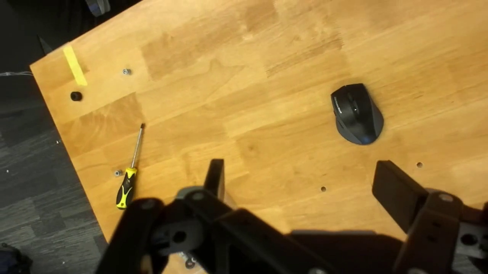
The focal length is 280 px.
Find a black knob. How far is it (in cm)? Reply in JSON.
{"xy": [76, 96], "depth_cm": 60.9}
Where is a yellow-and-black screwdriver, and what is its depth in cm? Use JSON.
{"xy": [127, 187], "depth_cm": 59.8}
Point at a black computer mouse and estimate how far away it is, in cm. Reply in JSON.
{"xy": [358, 114], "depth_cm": 44.4}
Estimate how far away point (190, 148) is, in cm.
56.7
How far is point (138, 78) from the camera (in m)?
0.568
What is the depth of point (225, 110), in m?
0.533
